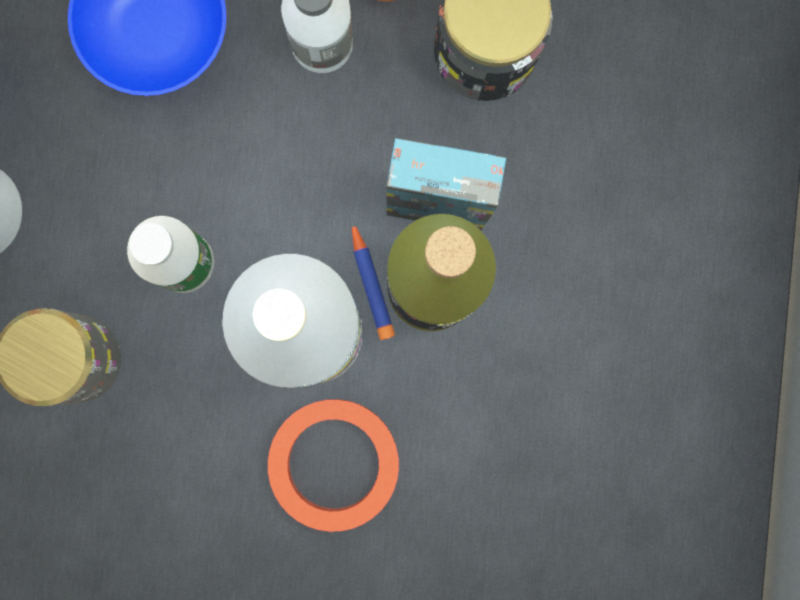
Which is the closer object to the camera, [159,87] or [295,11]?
[295,11]

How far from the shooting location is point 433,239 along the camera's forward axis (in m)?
0.73

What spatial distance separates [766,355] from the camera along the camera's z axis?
40.42 inches

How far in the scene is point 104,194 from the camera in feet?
3.37

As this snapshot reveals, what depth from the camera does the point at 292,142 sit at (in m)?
1.03

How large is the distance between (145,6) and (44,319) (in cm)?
29.9

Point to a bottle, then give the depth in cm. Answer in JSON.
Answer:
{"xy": [439, 272], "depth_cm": 72.5}

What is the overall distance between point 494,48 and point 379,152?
6.31 inches

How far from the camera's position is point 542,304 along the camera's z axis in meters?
1.03

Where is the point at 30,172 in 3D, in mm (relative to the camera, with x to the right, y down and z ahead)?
(-316, -109, 1029)

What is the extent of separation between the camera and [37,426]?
39.98 inches

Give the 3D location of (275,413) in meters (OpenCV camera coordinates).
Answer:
(-0.105, 0.096, 1.019)

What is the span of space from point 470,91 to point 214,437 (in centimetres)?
36.2

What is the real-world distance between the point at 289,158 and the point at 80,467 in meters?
0.32

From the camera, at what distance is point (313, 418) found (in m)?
0.99

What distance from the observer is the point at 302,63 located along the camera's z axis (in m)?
1.03

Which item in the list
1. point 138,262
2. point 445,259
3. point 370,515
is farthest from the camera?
point 370,515

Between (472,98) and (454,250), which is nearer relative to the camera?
(454,250)
